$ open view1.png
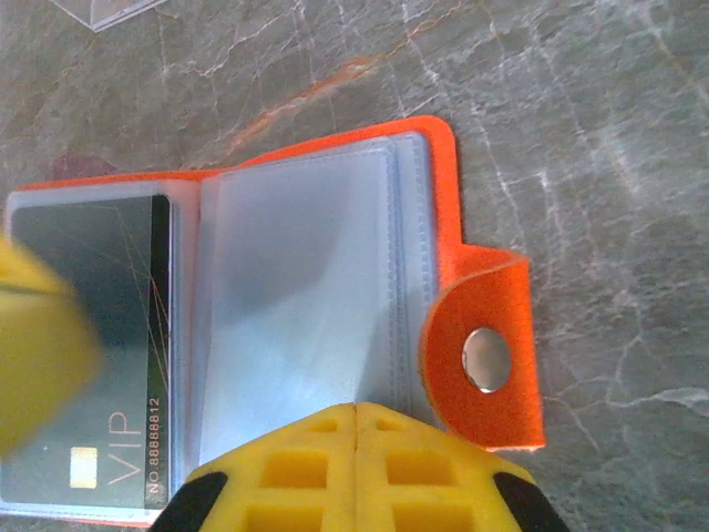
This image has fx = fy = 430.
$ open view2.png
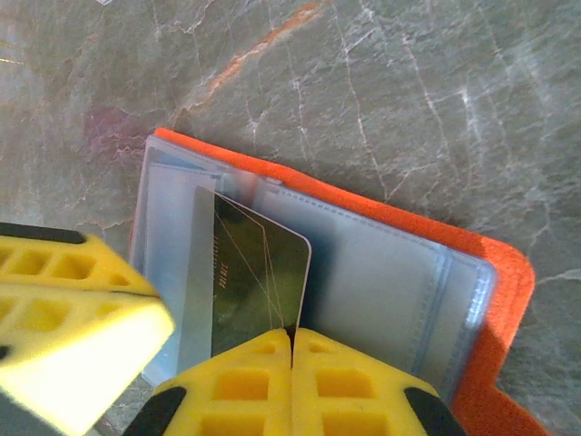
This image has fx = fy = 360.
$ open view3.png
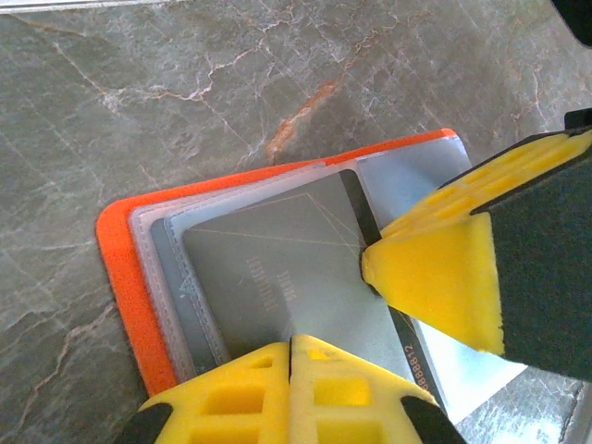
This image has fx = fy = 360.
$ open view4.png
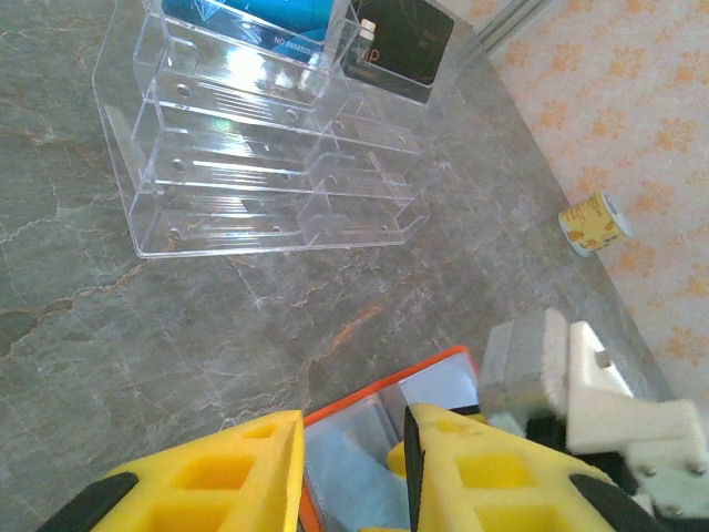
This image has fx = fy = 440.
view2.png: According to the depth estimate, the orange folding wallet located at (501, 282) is 7.5 centimeters from the camera.
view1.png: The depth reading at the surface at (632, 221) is 7.7 centimeters.
